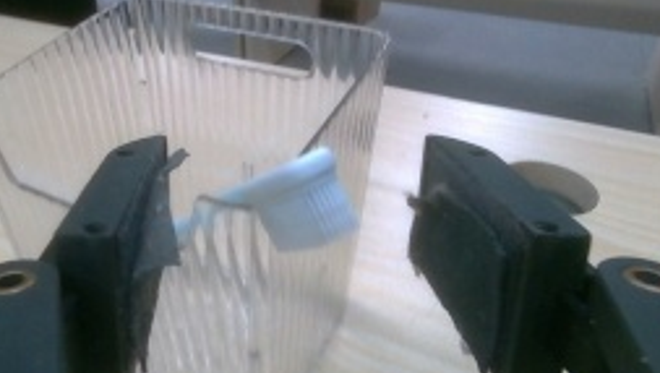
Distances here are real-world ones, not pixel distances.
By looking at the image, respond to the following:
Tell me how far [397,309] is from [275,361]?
0.09 metres

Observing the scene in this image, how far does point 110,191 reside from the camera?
0.08m

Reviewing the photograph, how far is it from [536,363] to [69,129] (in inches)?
7.43

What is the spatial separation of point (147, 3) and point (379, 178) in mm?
169

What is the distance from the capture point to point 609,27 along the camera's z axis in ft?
4.47

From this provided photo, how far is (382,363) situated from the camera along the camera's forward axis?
0.23 meters

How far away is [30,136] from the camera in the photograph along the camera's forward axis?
0.19 m

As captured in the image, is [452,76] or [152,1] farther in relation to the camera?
[452,76]

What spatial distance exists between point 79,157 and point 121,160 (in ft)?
0.49

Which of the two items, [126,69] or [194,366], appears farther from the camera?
[126,69]

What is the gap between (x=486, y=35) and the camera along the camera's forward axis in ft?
7.45

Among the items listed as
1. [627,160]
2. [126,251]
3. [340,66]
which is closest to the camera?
[126,251]

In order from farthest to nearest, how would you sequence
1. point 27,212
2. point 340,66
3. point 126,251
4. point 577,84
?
1. point 577,84
2. point 340,66
3. point 27,212
4. point 126,251

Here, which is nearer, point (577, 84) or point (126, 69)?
point (126, 69)

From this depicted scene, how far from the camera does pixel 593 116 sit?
177.4cm

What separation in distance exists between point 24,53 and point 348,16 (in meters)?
1.89

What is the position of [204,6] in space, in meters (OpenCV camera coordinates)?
(-0.050, -0.072, 0.216)

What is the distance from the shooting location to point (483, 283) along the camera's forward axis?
0.282 ft

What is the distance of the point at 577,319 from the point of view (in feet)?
0.25

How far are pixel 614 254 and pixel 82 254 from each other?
0.28m

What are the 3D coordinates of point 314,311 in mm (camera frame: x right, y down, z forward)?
(-6, 44, 205)

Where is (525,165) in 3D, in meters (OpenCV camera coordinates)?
(0.114, -0.013, 0.357)

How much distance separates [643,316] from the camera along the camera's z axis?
2.66 inches
